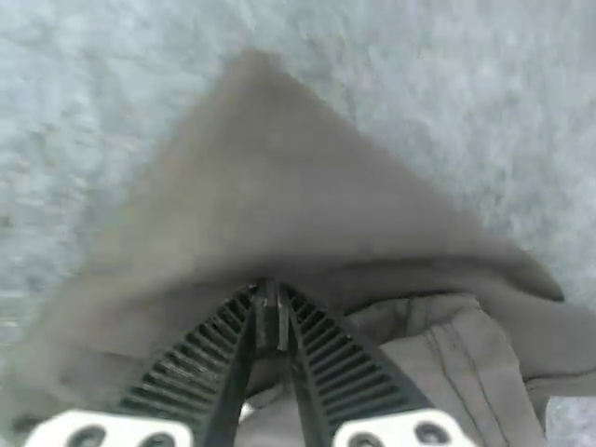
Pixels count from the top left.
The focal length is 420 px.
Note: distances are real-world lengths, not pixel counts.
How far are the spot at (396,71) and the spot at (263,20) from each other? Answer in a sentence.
The distance is about 45 millimeters.
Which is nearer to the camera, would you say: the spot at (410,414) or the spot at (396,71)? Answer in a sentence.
That would be the spot at (410,414).
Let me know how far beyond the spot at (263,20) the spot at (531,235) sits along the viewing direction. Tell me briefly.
Estimated 28 millimeters.
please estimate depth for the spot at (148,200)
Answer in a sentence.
It's about 147 millimeters away.
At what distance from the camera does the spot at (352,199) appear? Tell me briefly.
Around 150 millimeters.
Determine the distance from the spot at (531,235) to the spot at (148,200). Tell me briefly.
Straight line: 141 millimeters.
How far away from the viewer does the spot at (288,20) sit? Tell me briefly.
Somewhere near 131 millimeters.
